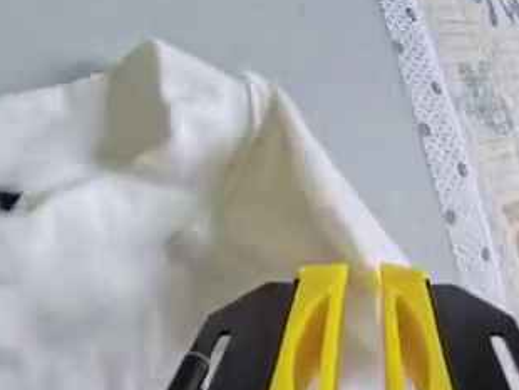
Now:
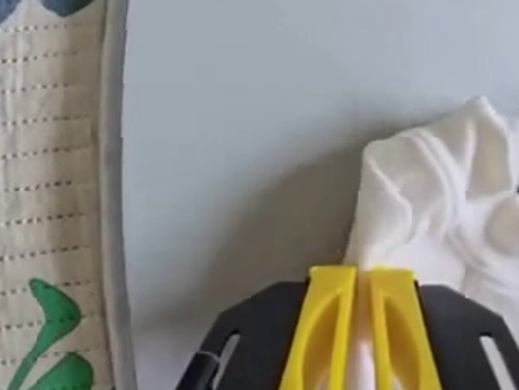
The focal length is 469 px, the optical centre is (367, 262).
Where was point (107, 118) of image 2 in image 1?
out of view
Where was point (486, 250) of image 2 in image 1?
out of view
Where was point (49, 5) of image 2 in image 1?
out of view
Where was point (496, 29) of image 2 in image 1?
out of view
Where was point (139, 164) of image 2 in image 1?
out of view
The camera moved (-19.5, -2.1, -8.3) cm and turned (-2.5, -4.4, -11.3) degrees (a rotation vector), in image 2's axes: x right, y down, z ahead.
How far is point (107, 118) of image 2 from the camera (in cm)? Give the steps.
In image 1: out of view, so can't triangulate
Depth by eye ≈ 15.0 cm
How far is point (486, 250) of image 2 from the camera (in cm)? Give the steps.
In image 1: out of view, so can't triangulate
Depth by eye ≈ 21.8 cm
